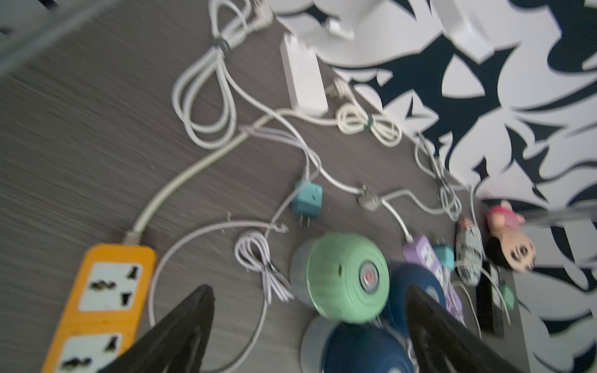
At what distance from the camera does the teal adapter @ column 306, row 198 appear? The depth of the teal adapter @ column 306, row 198 is 31 centimeters.
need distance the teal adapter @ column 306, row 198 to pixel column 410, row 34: A string stretched from the teal adapter @ column 306, row 198 to pixel column 410, row 34 would measure 37 centimeters.
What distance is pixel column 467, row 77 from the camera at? By my estimate, pixel column 467, row 77 is 45 centimeters from the camera.
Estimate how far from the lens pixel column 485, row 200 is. The camera depth at pixel column 485, row 200 is 71 centimeters.
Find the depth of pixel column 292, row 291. From where the picture was taken, pixel column 292, row 291 is about 28 centimeters away.
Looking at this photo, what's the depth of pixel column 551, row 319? The distance between the lens and pixel column 551, row 319 is 60 centimeters.
